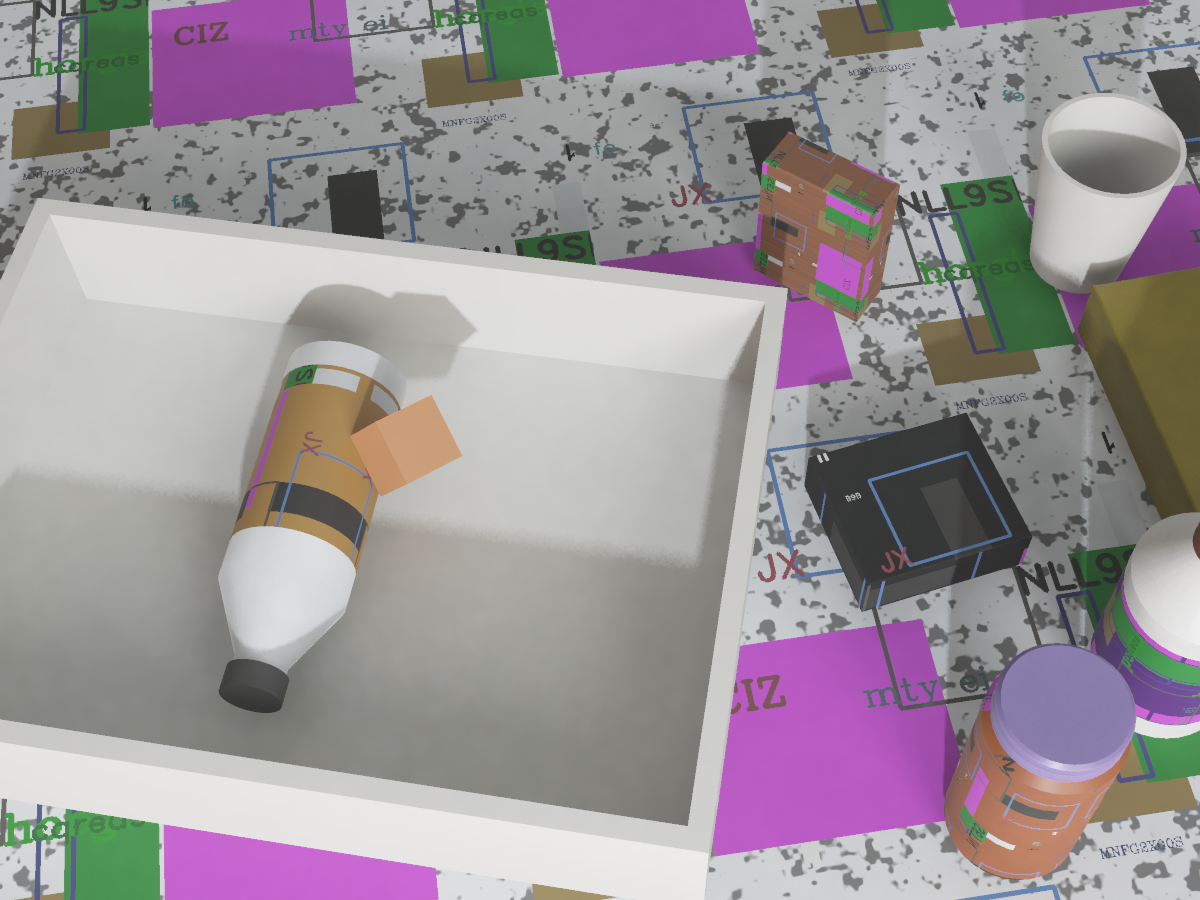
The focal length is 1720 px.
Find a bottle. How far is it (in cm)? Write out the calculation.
Location: (302, 517)
Edge pixels: (244, 709), (360, 347)
Size in the image = sqrt((360 - 244)^2 + (709 - 347)^2) = 380 px
Real size: about 19.0 cm
Distance = focal length * real size / size in the image = 1720 * 19.0 / 380 = 86.0 cm
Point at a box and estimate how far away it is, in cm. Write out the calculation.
Location: (824, 225)
Edge pixels: (760, 196), (886, 257)
Size in the image = sqrt((886 - 760)^2 + (257 - 196)^2) = 140 px
Real size: about 7.5 cm
Distance = focal length * real size / size in the image = 1720 * 7.5 / 140 = 92.1 cm
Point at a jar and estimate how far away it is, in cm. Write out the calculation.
Location: (1039, 760)
Edge pixels: (974, 723), (1101, 799)
Size in the image = sqrt((1101 - 974)^2 + (799 - 723)^2) = 148 px
Real size: about 5.8 cm
Distance = focal length * real size / size in the image = 1720 * 5.8 / 148 = 67.4 cm
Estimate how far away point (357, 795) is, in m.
0.73
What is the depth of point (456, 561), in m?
0.87
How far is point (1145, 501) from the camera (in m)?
0.89
